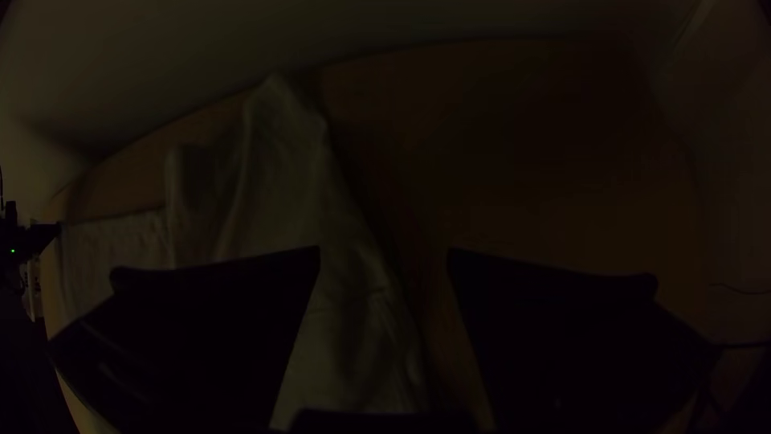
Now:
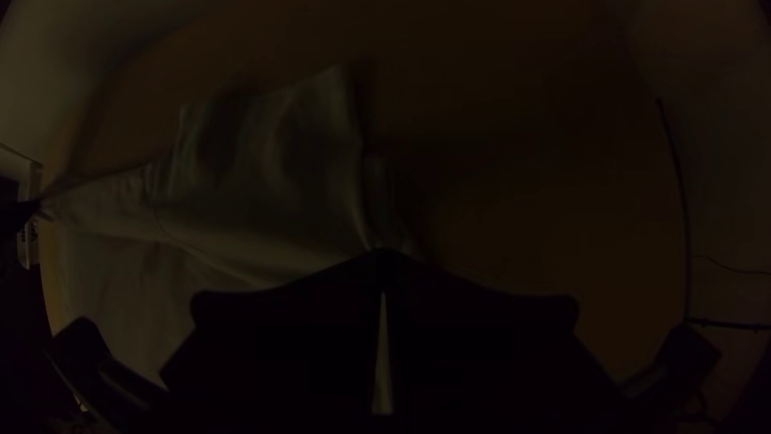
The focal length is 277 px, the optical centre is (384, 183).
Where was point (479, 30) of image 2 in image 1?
[529, 166]
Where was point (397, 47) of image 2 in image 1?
[428, 205]
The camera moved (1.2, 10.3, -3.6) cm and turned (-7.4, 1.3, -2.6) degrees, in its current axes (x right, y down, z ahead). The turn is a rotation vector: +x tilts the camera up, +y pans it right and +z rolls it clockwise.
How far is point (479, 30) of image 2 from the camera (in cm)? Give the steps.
Match in image 1: (529, 166)
Lens distortion: too large to triangulate
Estimated depth: about 20.3 cm
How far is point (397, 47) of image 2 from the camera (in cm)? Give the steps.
Match in image 1: (428, 205)
Lens distortion: too large to triangulate
Estimated depth: about 20.5 cm
